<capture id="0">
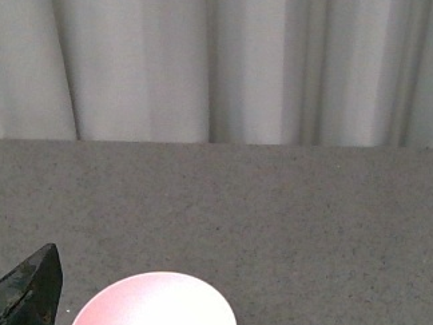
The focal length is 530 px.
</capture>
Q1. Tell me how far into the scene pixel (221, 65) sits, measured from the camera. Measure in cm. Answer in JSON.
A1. {"answer_cm": 66.0}

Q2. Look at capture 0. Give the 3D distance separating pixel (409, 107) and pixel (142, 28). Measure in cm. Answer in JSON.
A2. {"answer_cm": 36.5}

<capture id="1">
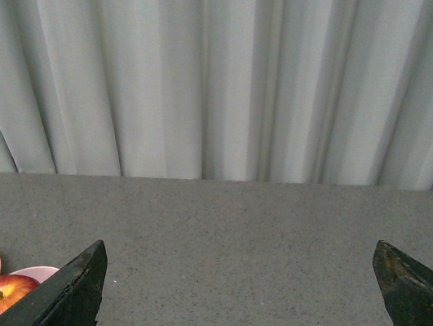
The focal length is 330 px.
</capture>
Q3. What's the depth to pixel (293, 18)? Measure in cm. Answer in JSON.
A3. {"answer_cm": 56.9}

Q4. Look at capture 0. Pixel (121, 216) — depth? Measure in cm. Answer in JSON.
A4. {"answer_cm": 56.6}

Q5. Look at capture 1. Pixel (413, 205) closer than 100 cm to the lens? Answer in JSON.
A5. {"answer": true}

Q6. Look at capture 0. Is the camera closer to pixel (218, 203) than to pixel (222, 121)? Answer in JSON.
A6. {"answer": true}

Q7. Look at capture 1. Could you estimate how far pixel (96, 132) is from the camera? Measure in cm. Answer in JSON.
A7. {"answer_cm": 62.7}

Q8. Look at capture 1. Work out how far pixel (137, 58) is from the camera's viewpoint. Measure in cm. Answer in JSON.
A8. {"answer_cm": 56.8}

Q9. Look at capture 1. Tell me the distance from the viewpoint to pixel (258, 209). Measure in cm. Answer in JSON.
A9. {"answer_cm": 59.0}

